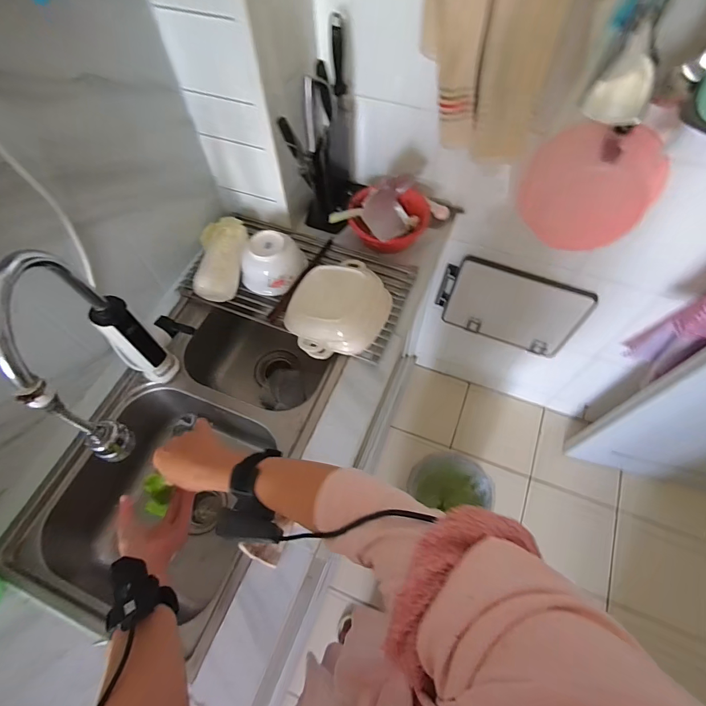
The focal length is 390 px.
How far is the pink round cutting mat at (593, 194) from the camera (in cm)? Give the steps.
Edge pixels: (518, 185), (666, 184)
Physical size ≈ 29.8 cm
Apparent size = √((666 - 518)² + (185 - 184)²) = 148 px
Distance = focal length · physical size / apparent size = 390 · 29.8 / 148 = 78.5 cm
